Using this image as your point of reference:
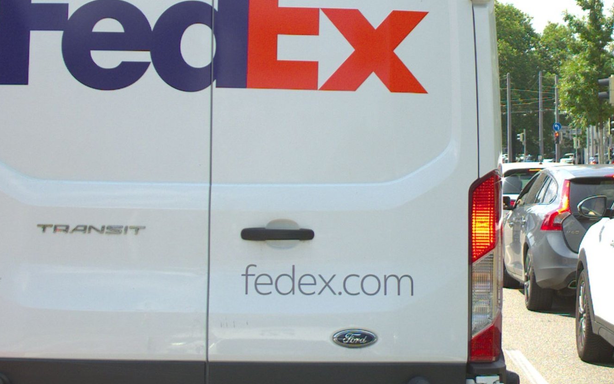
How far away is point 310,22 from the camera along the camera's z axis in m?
5.19

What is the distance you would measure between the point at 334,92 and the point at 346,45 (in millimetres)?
158

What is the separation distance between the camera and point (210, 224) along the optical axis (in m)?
5.19

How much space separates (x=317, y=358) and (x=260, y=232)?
17.4 inches

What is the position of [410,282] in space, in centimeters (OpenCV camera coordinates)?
(34, 29, 518)

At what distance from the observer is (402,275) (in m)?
5.14

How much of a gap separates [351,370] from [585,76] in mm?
36459

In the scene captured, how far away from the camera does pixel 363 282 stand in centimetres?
517

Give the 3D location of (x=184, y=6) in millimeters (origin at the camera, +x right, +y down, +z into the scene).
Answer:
(-403, -607, 5239)

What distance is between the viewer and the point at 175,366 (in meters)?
5.15

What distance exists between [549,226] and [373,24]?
1029 centimetres

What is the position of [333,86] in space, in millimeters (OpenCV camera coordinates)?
(87, -341, 5182)

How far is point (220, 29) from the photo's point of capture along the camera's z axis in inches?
206

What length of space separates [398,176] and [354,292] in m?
0.40

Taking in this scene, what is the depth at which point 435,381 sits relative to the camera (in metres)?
5.10

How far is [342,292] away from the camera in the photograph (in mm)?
5148

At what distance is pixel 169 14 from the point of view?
5.21 meters

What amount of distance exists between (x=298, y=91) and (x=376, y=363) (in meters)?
0.91
